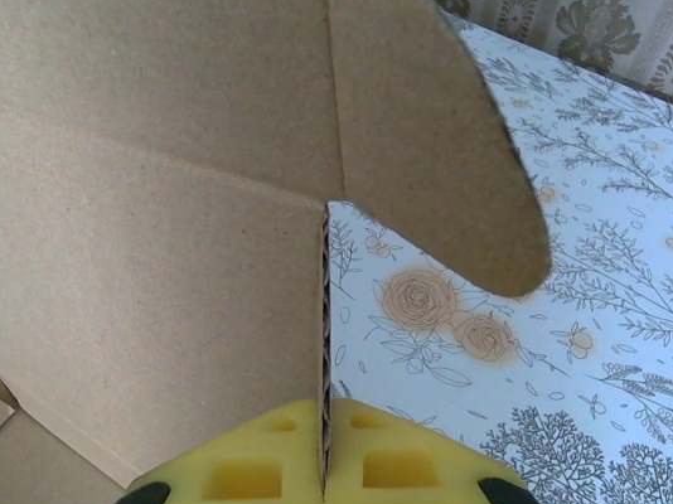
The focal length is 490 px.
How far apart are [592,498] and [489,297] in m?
0.108

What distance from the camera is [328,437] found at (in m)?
0.075

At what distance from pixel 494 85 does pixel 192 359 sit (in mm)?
367

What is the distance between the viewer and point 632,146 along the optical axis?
0.359m

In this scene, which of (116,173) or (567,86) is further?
(567,86)

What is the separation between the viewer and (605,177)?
0.342 metres

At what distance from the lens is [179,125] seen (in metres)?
0.081

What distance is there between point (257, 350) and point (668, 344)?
0.257m

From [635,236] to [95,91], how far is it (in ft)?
1.062

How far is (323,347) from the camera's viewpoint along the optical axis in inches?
3.41

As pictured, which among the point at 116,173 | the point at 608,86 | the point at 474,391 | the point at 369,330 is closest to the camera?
the point at 116,173

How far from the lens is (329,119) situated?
0.220 ft

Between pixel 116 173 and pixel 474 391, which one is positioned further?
pixel 474 391

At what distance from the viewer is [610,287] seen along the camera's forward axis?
0.955ft

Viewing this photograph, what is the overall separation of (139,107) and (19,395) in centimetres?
21.7

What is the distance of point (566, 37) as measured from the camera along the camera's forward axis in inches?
16.80

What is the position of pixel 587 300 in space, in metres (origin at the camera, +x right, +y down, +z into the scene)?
(0.143, 0.028, 0.286)

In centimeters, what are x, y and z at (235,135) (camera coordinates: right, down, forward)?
(-1.6, -1.8, 7.6)

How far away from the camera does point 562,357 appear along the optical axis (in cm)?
26.7

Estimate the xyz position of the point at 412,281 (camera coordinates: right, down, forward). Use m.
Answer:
(0.045, 0.018, 0.297)

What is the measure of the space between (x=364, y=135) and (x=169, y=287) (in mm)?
64

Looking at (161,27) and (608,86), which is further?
(608,86)

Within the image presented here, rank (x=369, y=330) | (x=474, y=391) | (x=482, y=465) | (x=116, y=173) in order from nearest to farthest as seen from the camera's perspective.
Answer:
(x=482, y=465), (x=116, y=173), (x=474, y=391), (x=369, y=330)
